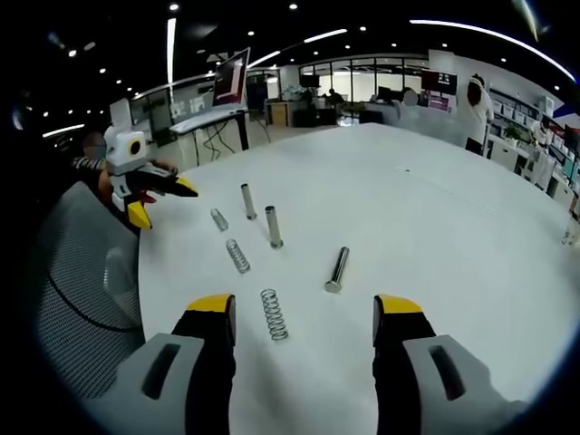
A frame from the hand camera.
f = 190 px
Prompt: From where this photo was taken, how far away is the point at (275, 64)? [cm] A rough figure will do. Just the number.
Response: 479

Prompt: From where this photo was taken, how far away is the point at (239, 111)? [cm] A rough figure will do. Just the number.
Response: 59

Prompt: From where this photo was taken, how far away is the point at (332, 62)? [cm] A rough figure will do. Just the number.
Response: 450

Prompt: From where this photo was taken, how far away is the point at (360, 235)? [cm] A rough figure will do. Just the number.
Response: 26

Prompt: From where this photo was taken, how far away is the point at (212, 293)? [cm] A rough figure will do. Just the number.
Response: 20

